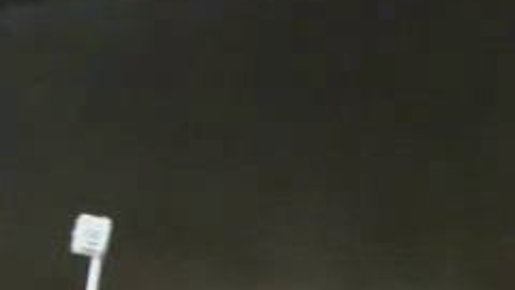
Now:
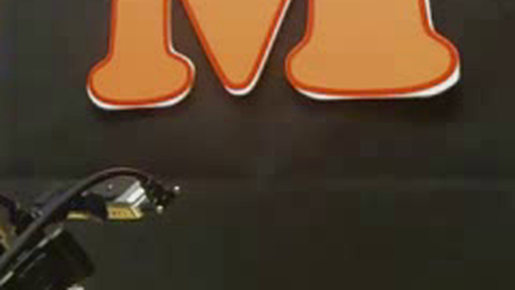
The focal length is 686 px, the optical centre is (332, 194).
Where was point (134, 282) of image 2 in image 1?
[164, 130]
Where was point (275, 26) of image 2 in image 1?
out of view
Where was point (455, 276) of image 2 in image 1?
out of view
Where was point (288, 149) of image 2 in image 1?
out of view
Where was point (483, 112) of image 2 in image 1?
out of view
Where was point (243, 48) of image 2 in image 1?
out of view
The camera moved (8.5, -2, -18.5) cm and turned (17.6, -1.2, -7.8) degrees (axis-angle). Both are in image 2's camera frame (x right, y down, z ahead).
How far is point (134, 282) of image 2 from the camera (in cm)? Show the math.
Match in image 1: (164, 130)
Lens distortion: too large to triangulate
Depth by eye ≈ 63.3 cm
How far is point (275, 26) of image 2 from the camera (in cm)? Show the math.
Match in image 1: out of view, so can't triangulate
Depth by eye ≈ 57.4 cm
